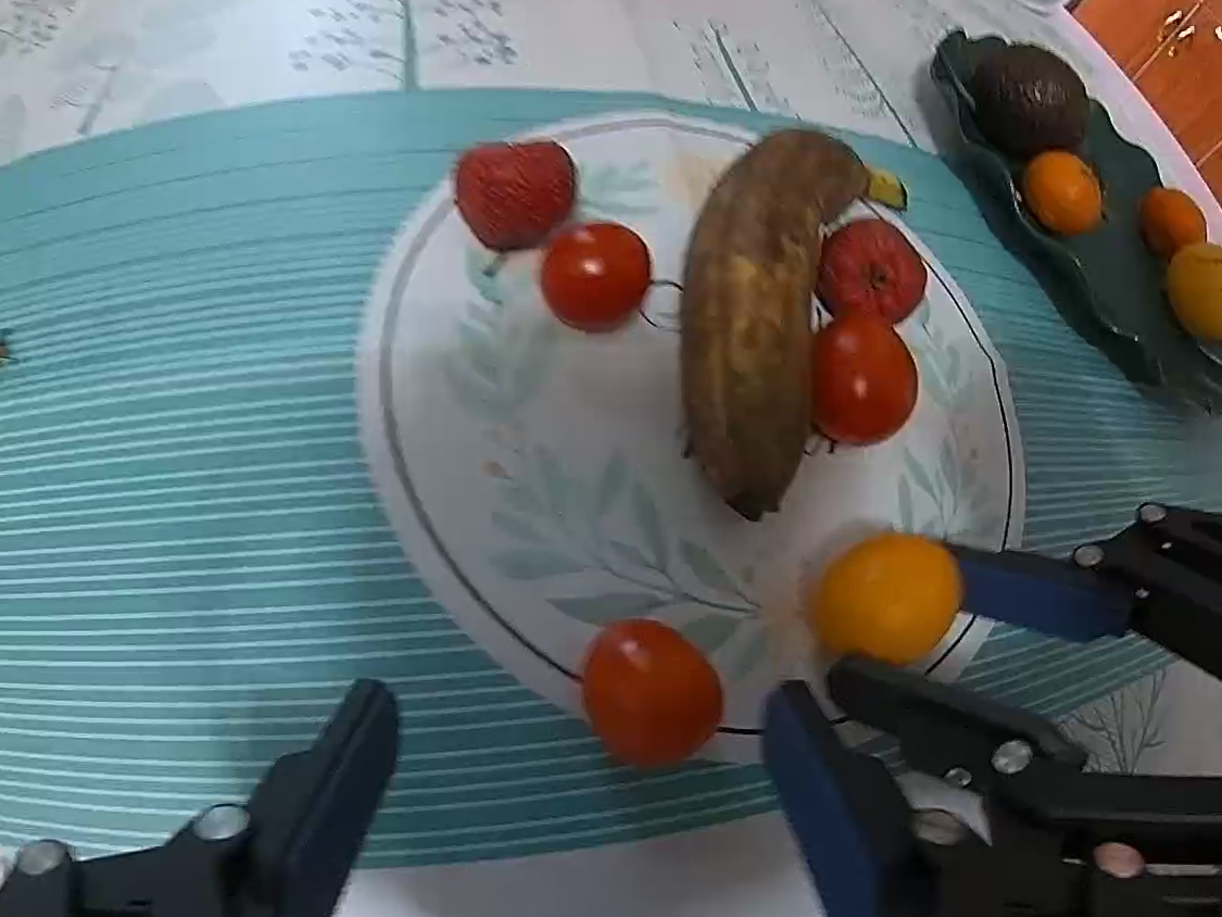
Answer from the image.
To bring the camera into contact with one of the avocado or the tomato at (651, 690), which needs more travel?
A) the avocado
B) the tomato
Answer: A
Ranked by vertical place in the image, with rank 1 nearest the top edge, which of the tomato at (651, 690) or the brown banana has the higher-numbered rank?
A) the brown banana
B) the tomato
Answer: B
If this photo were rotated 90 degrees clockwise, would the dark green leaf-shaped dish at (1110, 296) end up nearer the bottom or top?
A) top
B) bottom
Answer: B
If the arm adds an item to the right end of the row formed by the brown banana and the strawberry at (516, 190), which one does it go next to, the brown banana or the strawberry at (516, 190)?
A) the strawberry
B) the brown banana
Answer: B
With a horizontal ruler's zero at the left edge of the photo, which has the larger reading, the strawberry at (516, 190) or the brown banana?
A) the strawberry
B) the brown banana
Answer: B
With x increasing to the right across the image, is the x-coordinate of the tomato at (651, 690) less than that of the citrus?
A) yes
B) no
Answer: A
